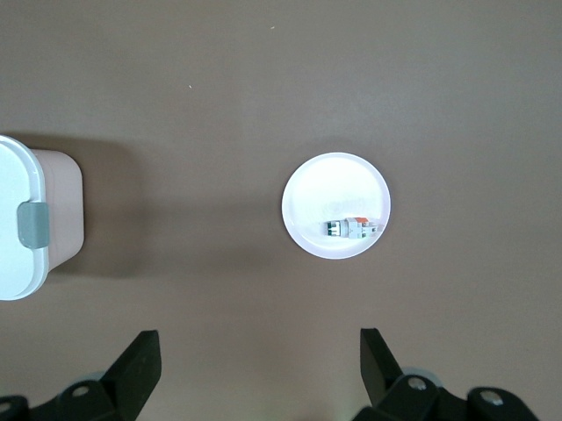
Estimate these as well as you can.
| claw alignment to the plate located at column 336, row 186 (inches) | 4 right / 2 up |
| the plate forward offset from fingertips along the gripper's axis (inches) | 17 |
